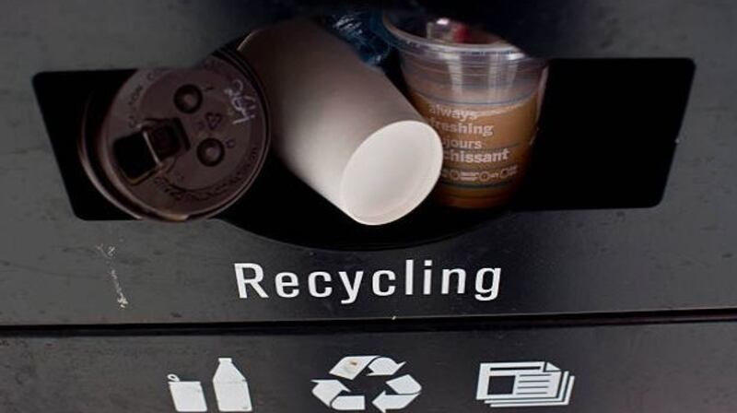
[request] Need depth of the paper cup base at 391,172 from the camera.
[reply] Approximately 710 mm.
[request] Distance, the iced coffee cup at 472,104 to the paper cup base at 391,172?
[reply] Best guess: 55 mm.
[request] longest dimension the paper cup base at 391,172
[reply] 63 mm end to end.
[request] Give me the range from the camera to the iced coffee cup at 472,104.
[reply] I'd say 709 mm.
